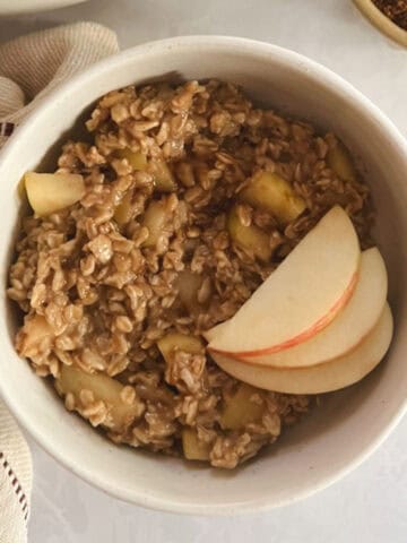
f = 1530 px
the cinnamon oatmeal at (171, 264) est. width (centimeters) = 13
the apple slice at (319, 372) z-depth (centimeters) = 53
